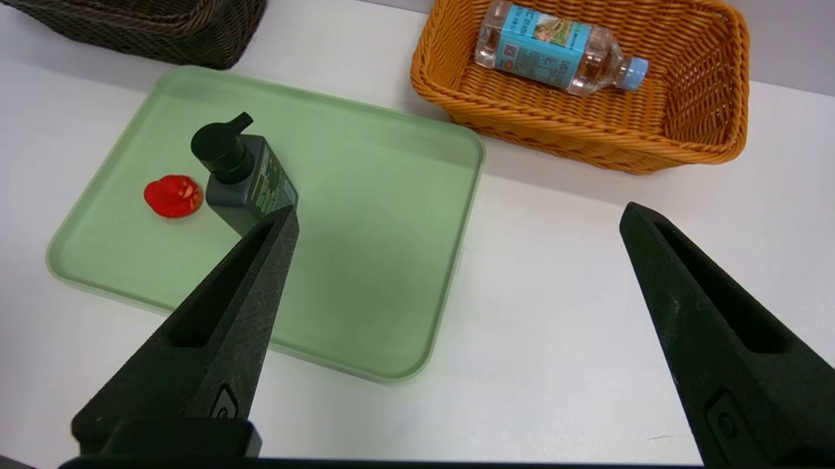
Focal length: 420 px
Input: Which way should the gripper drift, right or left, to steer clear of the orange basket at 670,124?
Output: left
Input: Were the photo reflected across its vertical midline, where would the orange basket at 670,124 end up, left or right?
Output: left
